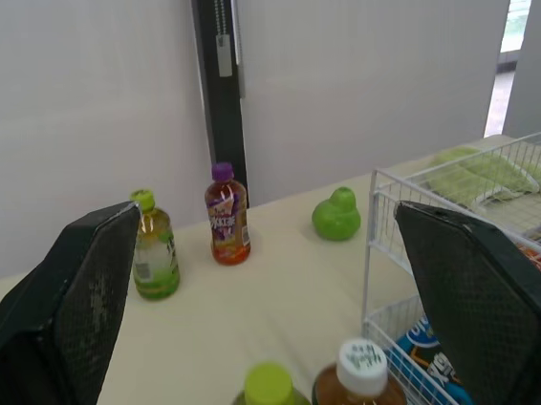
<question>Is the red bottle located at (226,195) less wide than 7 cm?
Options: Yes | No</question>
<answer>Yes</answer>
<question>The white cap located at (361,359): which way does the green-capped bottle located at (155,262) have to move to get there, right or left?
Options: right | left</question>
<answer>right</answer>
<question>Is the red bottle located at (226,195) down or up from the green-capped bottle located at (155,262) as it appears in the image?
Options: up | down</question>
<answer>up</answer>
